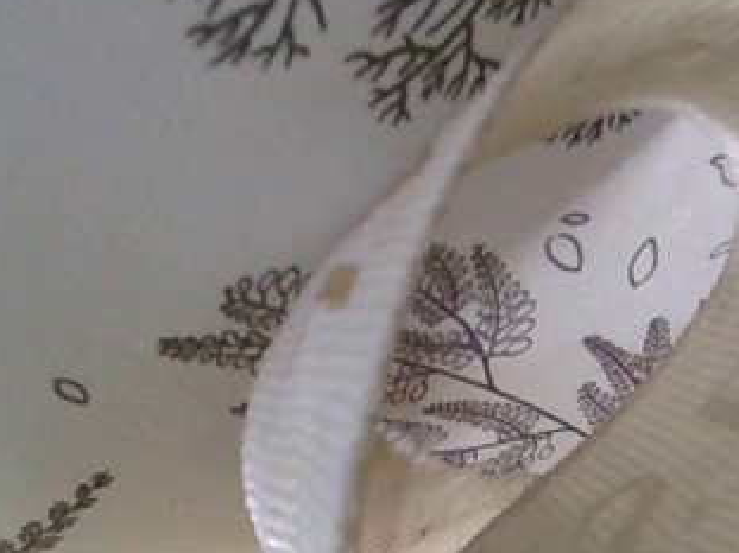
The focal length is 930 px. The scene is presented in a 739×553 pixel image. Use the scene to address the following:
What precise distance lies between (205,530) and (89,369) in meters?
0.025

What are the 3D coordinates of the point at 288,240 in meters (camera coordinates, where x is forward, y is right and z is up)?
(0.061, -0.005, 0.002)

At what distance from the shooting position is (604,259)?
7.9 cm

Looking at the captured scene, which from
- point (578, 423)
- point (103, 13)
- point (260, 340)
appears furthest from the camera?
point (578, 423)

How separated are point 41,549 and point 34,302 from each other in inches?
1.00

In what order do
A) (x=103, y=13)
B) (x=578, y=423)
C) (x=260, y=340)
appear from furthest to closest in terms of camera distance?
(x=578, y=423), (x=260, y=340), (x=103, y=13)

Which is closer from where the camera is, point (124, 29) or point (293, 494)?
point (124, 29)

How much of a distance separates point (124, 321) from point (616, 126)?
37mm

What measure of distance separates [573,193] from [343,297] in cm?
2.1

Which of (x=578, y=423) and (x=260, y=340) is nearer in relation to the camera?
(x=260, y=340)

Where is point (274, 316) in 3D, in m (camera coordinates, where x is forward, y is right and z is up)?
(0.065, -0.007, -0.003)

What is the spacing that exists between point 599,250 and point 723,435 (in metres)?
0.018

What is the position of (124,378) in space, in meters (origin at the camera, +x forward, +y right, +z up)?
(0.062, -0.017, -0.007)

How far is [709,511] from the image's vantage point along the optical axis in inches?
2.57

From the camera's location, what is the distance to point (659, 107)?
69 millimetres

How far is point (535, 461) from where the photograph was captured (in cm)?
9.7

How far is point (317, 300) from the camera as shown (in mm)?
64

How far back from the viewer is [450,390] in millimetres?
81

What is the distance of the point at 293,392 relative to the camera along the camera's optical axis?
66 mm

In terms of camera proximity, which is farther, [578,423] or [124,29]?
[578,423]

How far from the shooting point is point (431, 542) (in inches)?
3.68

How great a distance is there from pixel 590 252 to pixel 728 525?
0.080ft

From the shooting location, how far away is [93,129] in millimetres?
49
